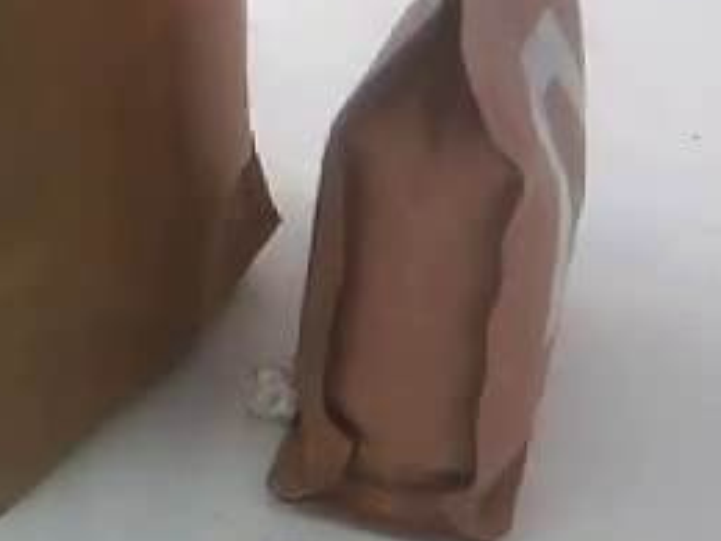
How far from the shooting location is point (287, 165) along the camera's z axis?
50.9 cm

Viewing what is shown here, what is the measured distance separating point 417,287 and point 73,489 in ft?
0.39

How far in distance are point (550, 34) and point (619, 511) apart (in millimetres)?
130

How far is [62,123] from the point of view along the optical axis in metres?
0.31

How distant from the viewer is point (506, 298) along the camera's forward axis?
31.0 centimetres

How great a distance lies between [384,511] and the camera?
0.35m

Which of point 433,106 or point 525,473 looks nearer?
point 433,106

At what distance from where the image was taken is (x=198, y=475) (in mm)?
370

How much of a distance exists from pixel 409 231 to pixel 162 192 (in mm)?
87

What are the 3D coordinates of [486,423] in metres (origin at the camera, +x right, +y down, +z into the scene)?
(0.031, 0.037, 0.331)

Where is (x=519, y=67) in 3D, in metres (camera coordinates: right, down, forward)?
(0.033, -0.042, 0.287)

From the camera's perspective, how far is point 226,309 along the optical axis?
43.4 centimetres

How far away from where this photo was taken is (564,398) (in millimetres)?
403

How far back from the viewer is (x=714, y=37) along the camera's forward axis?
61.3cm

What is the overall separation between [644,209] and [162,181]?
0.20m

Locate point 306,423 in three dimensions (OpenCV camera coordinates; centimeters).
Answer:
(-1.4, 3.9, 34.8)

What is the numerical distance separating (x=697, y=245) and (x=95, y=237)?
0.23m

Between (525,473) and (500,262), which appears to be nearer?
(500,262)

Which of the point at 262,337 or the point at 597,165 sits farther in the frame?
the point at 597,165

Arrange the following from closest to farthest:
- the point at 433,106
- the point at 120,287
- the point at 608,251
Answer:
the point at 433,106 → the point at 120,287 → the point at 608,251

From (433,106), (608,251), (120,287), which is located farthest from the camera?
(608,251)

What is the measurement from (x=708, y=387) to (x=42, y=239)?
0.20 meters

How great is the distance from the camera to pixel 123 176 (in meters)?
0.34
